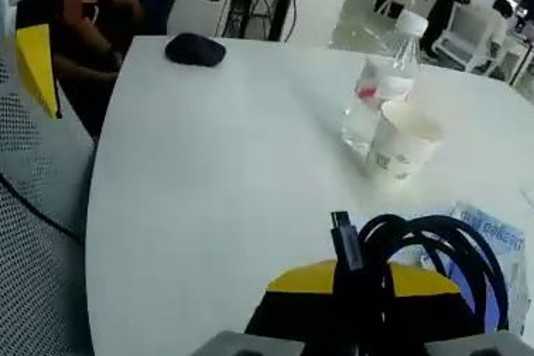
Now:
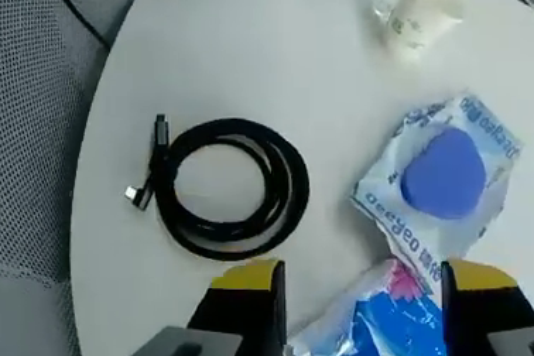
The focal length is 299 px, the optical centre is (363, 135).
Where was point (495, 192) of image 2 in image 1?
[518, 289]
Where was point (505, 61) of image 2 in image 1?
[476, 148]
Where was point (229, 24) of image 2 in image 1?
[206, 200]
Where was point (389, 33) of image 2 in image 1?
[372, 167]
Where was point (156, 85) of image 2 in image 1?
[151, 294]
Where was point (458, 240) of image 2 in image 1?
hidden
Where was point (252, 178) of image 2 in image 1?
out of view
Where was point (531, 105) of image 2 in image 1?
[513, 182]
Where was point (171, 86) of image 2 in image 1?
[170, 294]
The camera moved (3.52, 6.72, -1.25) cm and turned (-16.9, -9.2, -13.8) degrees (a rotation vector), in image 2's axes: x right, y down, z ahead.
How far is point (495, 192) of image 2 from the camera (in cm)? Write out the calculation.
Same point in image 1: (518, 289)
Lens distortion: too large to triangulate
Depth by eye ≈ 27.7 cm
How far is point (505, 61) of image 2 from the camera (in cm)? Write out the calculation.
Same point in image 1: (476, 148)
Lens distortion: too large to triangulate
Depth by eye ≈ 47.0 cm
